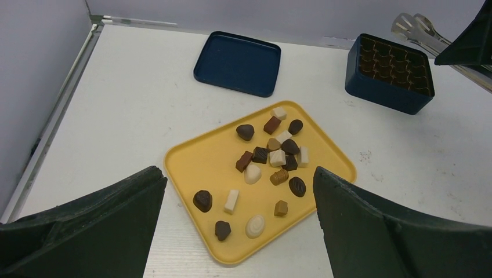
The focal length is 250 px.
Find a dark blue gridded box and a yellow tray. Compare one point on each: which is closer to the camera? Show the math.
Dark blue gridded box: at (388, 77), depth ≈ 59.2 cm
Yellow tray: at (200, 159), depth ≈ 44.8 cm
Depths: 44.8 < 59.2
Answer: yellow tray
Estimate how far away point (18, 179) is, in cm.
42.4
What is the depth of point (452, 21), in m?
0.673
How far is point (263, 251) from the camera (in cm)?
38.1
